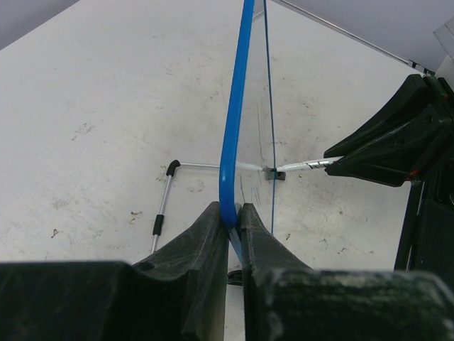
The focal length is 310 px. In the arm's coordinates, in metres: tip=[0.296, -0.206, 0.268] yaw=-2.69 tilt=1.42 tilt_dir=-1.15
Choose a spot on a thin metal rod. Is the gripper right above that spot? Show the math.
Thin metal rod: pixel (315, 163)
Spot straight below the gripper: (199, 295)
Error right in the picture ≈ 0.108 m
Error up in the picture ≈ 0.120 m
Picture right, in the arm's axes = (cos(yaw), sin(yaw)) = (cos(-2.69), sin(-2.69)) = (-0.900, -0.436)
Picture up, in the arm's axes = (-sin(yaw), cos(yaw)) = (0.436, -0.900)
Move = error right · picture right + error up · picture up = 0.108 · (-0.900, -0.436) + 0.120 · (0.436, -0.900) = (-0.045, -0.155) m
New position = tip + move = (0.296, -0.206) + (-0.045, -0.155) = (0.251, -0.361) m
Distance to move = √((-0.045)² + (-0.155)²) = 0.161 m
Lined up (within 0.02 m)? 0.161 ≥ 0.02, so no
